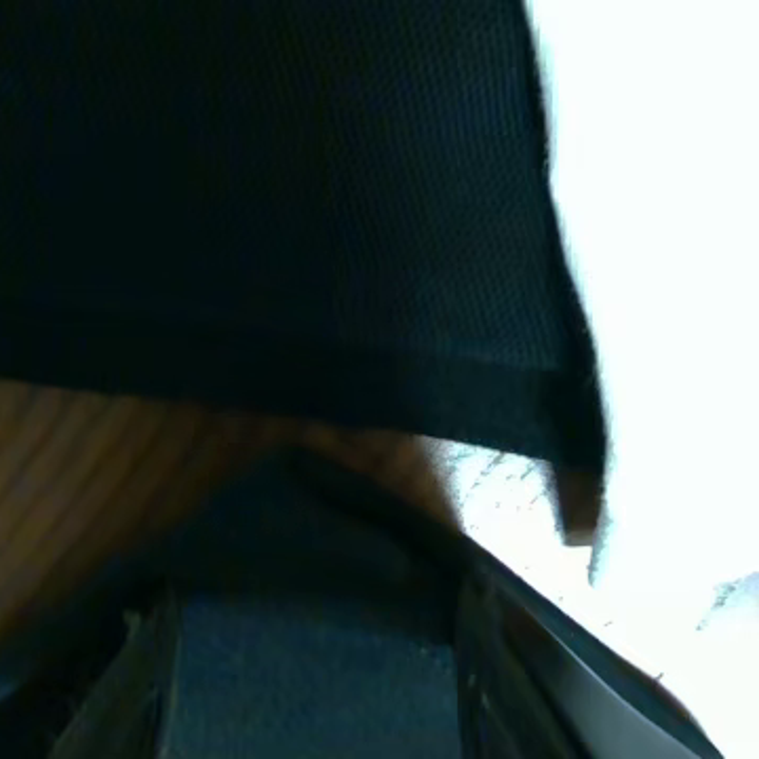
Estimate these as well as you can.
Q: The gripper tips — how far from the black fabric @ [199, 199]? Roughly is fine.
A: Approximately 2 in.
